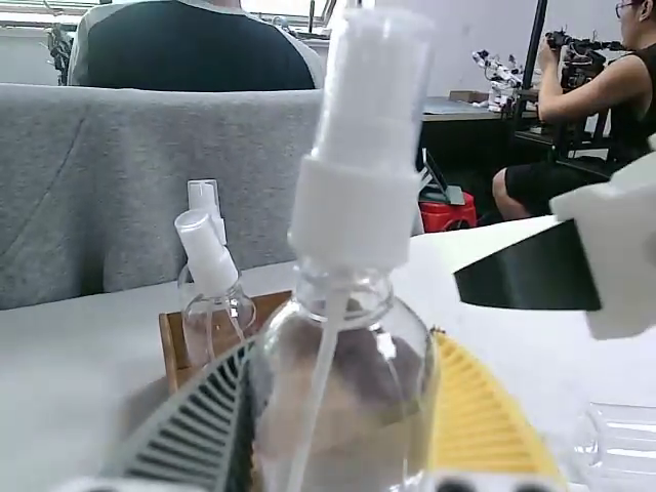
point column 356, row 393 observed depth ... 9 centimeters
measured depth of point column 53, row 236 ... 47 centimeters
point column 385, row 343 to point column 614, row 401 straight line ... 35 centimeters
point column 468, row 48 depth value ... 242 centimeters
